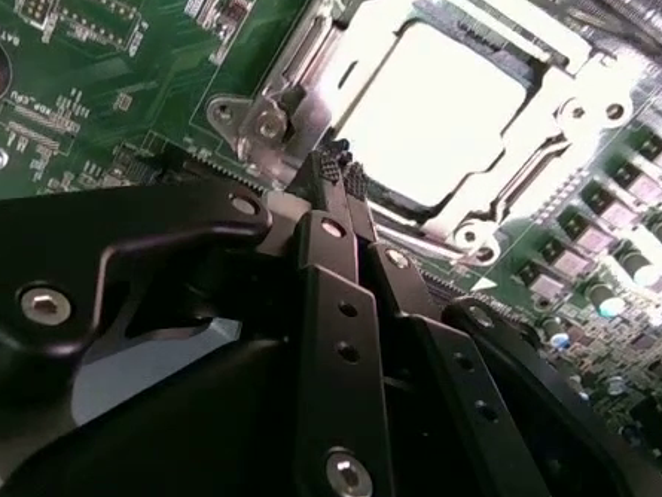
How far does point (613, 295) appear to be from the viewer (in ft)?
0.654

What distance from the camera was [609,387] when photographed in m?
0.230

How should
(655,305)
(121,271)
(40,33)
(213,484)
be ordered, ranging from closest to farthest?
(213,484), (121,271), (40,33), (655,305)

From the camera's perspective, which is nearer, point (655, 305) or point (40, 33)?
point (40, 33)

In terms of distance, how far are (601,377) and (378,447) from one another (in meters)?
0.187

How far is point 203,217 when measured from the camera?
0.102 metres

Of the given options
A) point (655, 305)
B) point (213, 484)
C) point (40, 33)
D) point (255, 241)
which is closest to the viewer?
point (213, 484)

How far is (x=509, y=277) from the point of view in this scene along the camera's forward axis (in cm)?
20.1

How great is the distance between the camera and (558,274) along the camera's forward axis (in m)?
0.198

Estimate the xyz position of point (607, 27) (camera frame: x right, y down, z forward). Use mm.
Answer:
(72, -57, 155)

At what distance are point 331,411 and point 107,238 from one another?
0.135ft

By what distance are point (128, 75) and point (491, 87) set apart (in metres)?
0.097

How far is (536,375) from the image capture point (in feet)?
0.363

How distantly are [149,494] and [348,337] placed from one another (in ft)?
0.122

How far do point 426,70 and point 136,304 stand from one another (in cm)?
9.6

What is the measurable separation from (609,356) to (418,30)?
14.6 cm

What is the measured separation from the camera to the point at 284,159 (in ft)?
0.543

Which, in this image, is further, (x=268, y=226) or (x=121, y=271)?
(x=268, y=226)

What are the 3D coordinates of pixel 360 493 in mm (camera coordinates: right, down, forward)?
(3, 26, 65)

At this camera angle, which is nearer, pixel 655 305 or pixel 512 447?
pixel 512 447

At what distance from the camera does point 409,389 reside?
97mm

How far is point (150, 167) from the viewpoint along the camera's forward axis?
0.554 ft

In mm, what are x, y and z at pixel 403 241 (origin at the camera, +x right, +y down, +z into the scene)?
(23, -2, 188)
